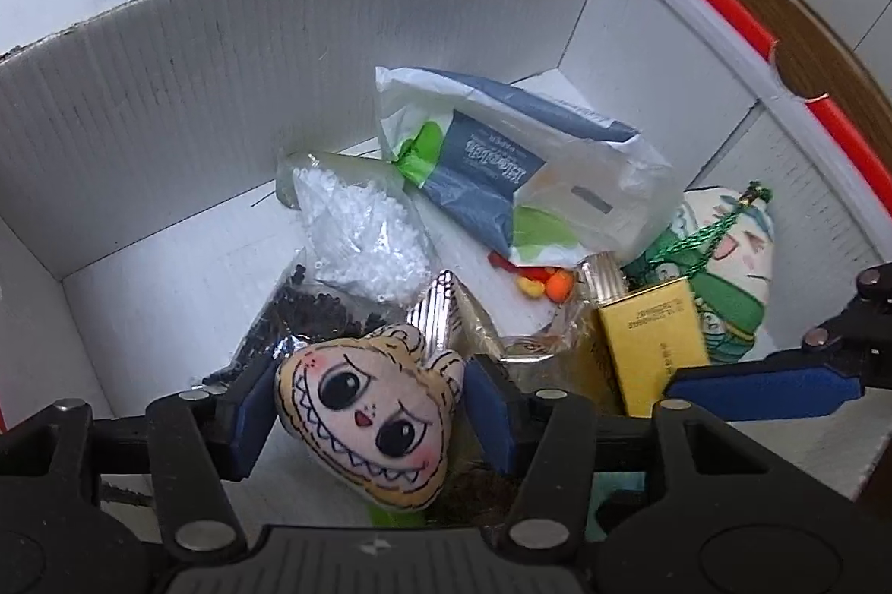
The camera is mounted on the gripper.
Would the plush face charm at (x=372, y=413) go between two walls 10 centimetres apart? Yes.
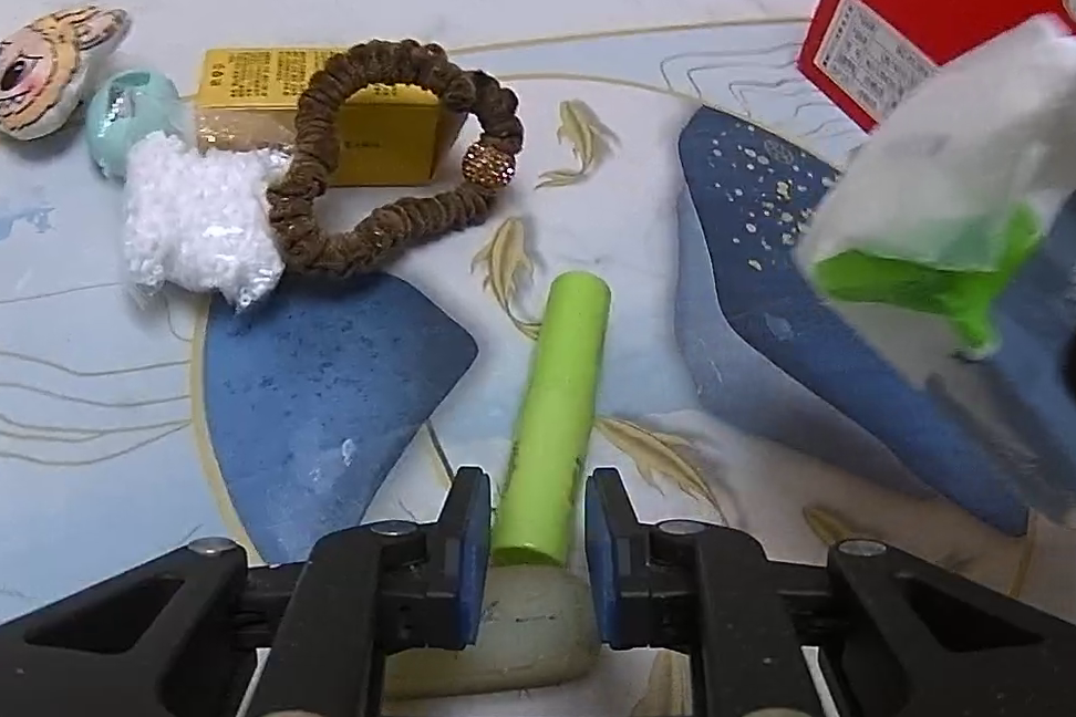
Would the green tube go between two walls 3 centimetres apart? Yes.
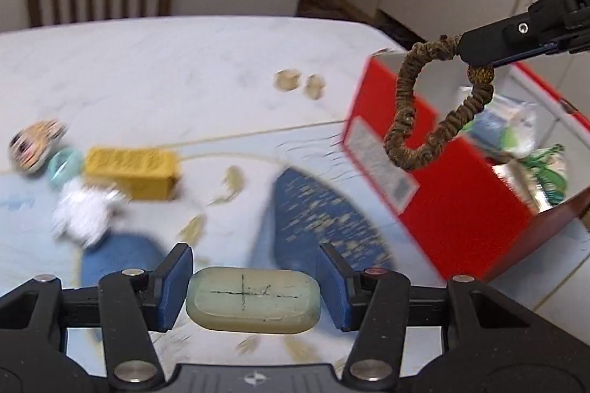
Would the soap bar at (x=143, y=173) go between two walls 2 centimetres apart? No.
